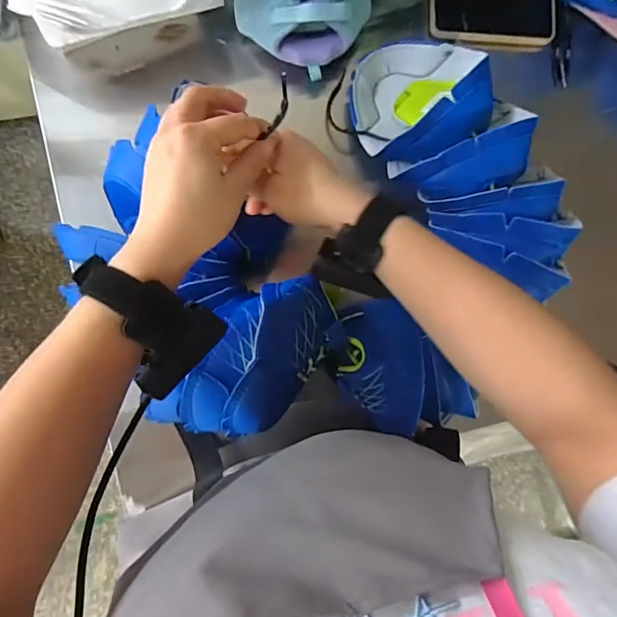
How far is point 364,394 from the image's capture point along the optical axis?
43.3cm

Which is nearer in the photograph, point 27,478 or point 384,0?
point 27,478

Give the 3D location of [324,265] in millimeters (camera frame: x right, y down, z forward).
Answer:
(13, -36, 369)

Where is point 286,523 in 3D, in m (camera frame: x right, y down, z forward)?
(-0.010, 0.097, 0.202)

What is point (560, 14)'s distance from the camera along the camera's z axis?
56.9 centimetres

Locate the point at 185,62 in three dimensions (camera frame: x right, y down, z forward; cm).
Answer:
(-15.9, -31.7, 57.3)

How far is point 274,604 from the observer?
0.16 meters

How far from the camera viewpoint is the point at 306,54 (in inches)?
20.48

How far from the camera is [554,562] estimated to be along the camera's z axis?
185mm

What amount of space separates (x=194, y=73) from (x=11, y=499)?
0.54 metres

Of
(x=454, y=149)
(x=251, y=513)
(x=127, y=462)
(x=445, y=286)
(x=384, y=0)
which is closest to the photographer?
(x=251, y=513)

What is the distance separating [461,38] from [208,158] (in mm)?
461

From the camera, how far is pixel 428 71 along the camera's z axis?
547 mm

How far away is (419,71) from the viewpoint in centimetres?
55.2

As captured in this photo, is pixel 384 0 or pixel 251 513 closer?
pixel 251 513

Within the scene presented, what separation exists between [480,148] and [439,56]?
16.3 centimetres

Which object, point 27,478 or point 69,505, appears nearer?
point 27,478

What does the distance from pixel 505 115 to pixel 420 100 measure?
100mm

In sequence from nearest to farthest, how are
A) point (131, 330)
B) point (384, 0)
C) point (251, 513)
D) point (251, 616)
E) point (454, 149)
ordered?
1. point (251, 616)
2. point (251, 513)
3. point (131, 330)
4. point (454, 149)
5. point (384, 0)

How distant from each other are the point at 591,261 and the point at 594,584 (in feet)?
3.42

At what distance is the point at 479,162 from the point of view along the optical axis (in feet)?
1.49

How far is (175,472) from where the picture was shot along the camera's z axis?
566 mm

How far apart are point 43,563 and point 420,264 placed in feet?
0.92
